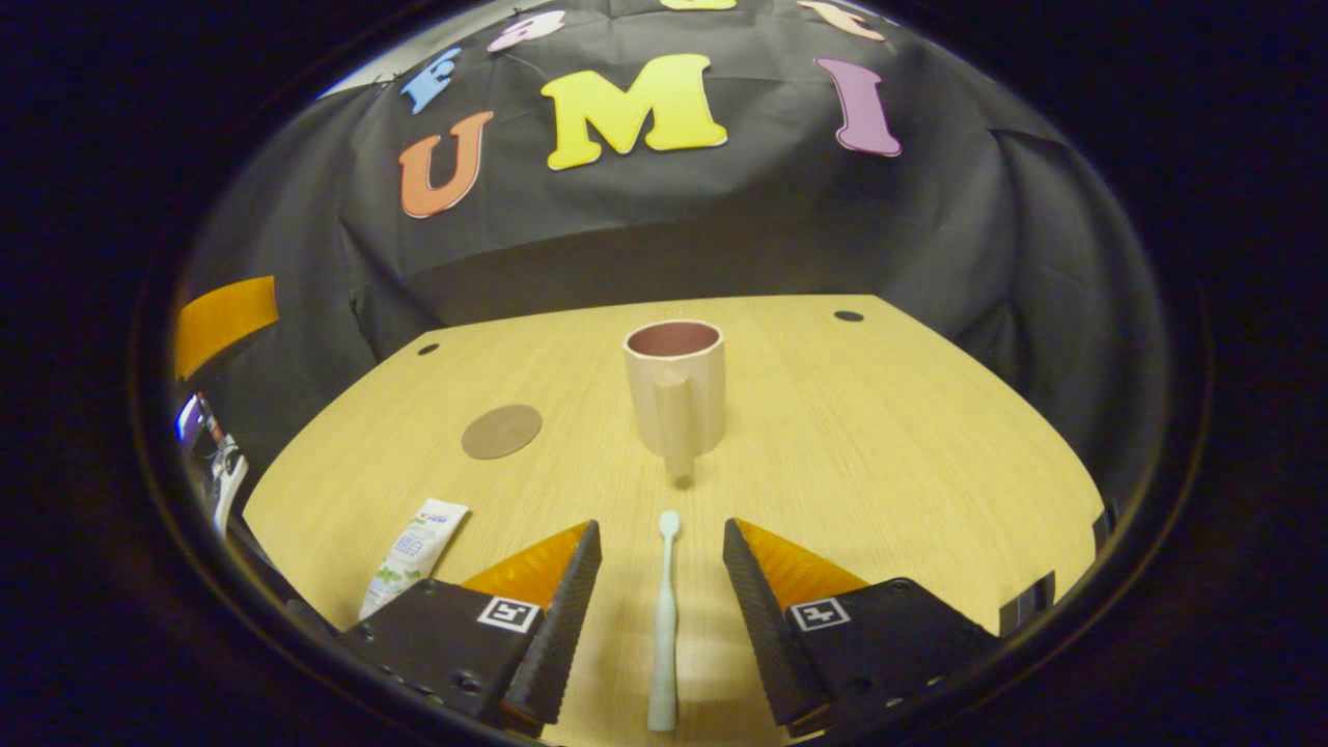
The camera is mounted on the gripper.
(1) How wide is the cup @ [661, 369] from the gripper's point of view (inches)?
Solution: 2.6
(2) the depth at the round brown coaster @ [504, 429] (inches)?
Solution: 12.3
